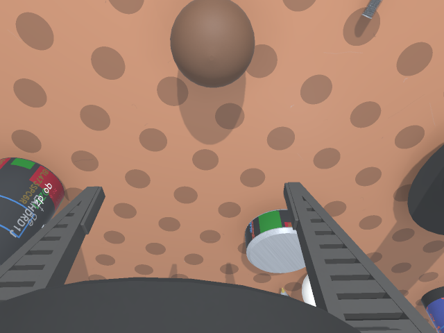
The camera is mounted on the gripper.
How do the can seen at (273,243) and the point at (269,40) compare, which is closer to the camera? point at (269,40)
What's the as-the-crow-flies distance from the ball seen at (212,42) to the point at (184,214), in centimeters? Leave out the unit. 22.0
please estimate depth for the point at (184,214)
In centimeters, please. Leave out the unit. 34.3
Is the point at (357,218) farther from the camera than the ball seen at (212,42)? Yes.
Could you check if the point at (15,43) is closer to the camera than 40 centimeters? Yes.
